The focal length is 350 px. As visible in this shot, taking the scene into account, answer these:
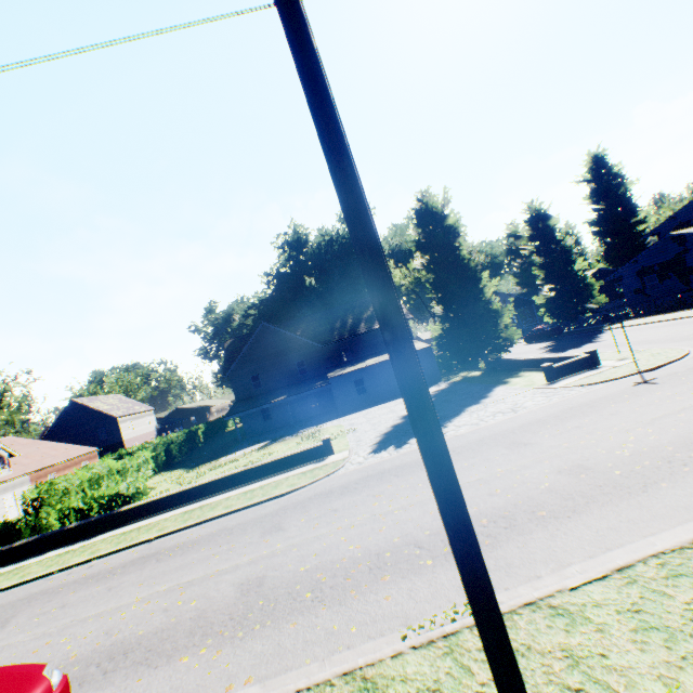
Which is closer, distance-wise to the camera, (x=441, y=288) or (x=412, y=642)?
(x=412, y=642)

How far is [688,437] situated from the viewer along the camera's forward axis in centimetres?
816

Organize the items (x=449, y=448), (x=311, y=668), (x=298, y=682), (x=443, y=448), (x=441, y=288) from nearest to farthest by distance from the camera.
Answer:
(x=443, y=448) < (x=298, y=682) < (x=311, y=668) < (x=449, y=448) < (x=441, y=288)

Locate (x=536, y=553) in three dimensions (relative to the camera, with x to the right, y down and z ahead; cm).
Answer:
(327, 356, 596)

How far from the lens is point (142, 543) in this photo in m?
13.0

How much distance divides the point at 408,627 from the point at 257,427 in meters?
33.2

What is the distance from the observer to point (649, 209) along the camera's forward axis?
179 feet

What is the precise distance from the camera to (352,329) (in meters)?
38.3

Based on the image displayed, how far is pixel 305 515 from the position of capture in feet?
35.1

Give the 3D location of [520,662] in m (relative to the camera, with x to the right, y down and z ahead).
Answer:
(2.05, 3.73, 4.09)

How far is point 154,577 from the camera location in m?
9.75

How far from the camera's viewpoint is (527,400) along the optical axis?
15820 millimetres

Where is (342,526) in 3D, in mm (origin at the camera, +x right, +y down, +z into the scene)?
(-100, 4780, 9188)

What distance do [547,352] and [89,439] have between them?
5909 centimetres

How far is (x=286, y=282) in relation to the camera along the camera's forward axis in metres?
53.1

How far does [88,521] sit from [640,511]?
2068 cm

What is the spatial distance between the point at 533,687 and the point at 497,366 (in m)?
26.6

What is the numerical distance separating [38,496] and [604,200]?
7573cm

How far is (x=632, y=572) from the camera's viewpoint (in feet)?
15.9

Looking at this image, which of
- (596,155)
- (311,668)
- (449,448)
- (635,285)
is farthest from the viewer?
(596,155)

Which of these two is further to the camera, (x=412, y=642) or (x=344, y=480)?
(x=344, y=480)

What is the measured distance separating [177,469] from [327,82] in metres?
32.7

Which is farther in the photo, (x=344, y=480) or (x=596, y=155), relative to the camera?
(x=596, y=155)
